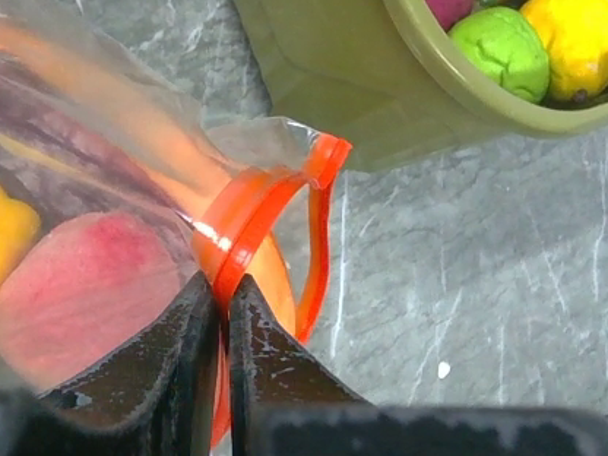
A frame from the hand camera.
What's the depth to point (84, 57)?
[A] 21.0 cm
[B] 31.7 cm
[C] 72.0 cm
[D] 47.8 cm
Answer:
[B] 31.7 cm
how about point (164, 363), is it farther than 6.6 cm from the camera
[A] No
[B] Yes
Answer:
[B] Yes
How far does point (282, 79) lie from the point of view of this shot?
[A] 80.4 cm
[B] 52.3 cm
[C] 34.0 cm
[D] 22.1 cm
Answer:
[C] 34.0 cm
Looking at this photo, would you say point (190, 5) is nearer to the camera than point (453, 225)?
[A] Yes
[B] No
Answer:
[A] Yes
What depth does the camera see point (47, 136) at?
[A] 40.7 cm
[B] 86.0 cm
[C] 27.9 cm
[D] 59.1 cm
Answer:
[C] 27.9 cm
i need the depth for point (350, 241)
[A] 82.5 cm
[B] 171.5 cm
[C] 19.1 cm
[D] 39.7 cm
Answer:
[D] 39.7 cm
How much distance lies between point (47, 136) and point (453, 225), point to point?
[A] 42.0 cm
[B] 64.9 cm
[C] 27.1 cm
Answer:
[C] 27.1 cm
